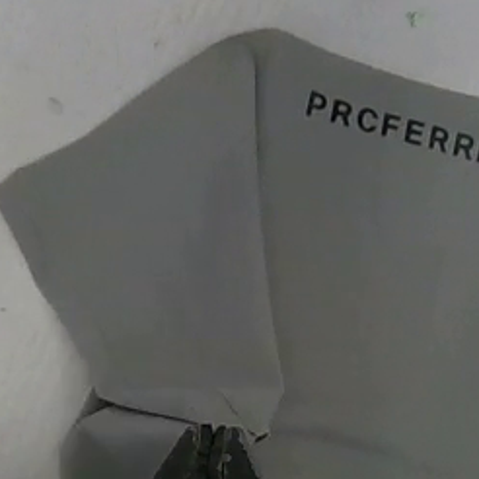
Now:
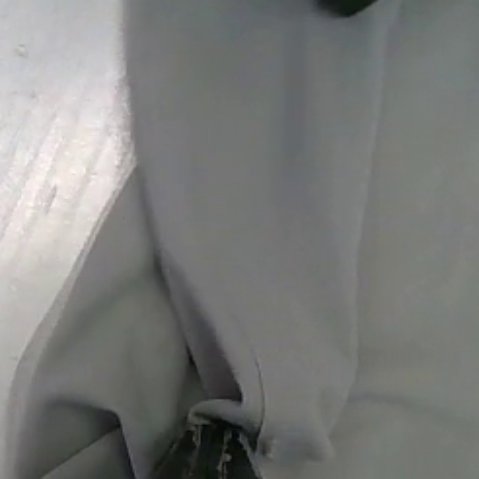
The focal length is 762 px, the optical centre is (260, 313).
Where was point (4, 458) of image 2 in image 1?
out of view
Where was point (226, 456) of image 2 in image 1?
on the gripper
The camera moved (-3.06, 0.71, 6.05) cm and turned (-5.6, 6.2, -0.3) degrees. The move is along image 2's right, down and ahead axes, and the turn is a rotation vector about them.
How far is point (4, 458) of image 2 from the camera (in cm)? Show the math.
Match in image 1: out of view, so can't triangulate
Estimated depth ~ 14.3 cm
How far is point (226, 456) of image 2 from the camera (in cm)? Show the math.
Match in image 1: it moves with the camera, so can't triangulate
Estimated depth ~ 12.2 cm
